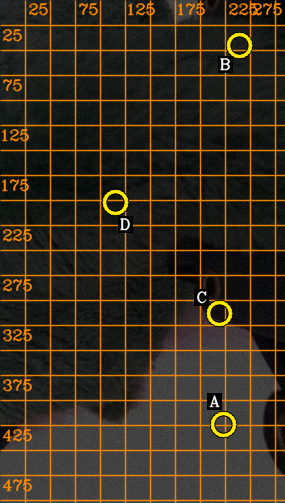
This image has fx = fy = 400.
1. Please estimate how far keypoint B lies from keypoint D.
34 mm.
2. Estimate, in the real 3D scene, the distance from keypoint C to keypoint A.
65 mm.
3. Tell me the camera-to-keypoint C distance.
78 mm.
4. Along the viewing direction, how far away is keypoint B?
64 mm.
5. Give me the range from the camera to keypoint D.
72 mm.
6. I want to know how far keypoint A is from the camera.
128 mm.
